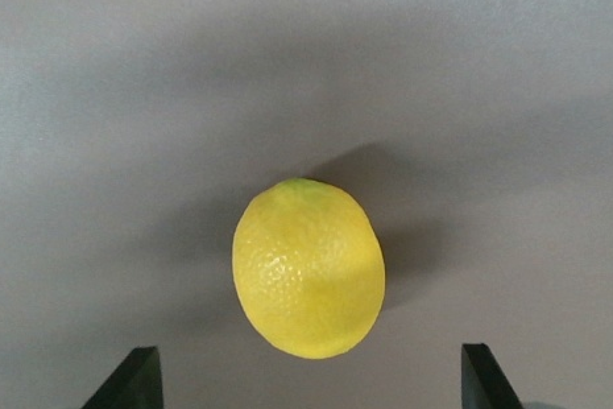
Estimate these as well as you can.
[request] The lemon at x=307, y=268 less wide than 30 mm? Write 1 for yes and 0 for no.
[reply] 0
[request] What's the depth to the lemon at x=307, y=268? Tell me briefly.
[reply] About 201 mm.
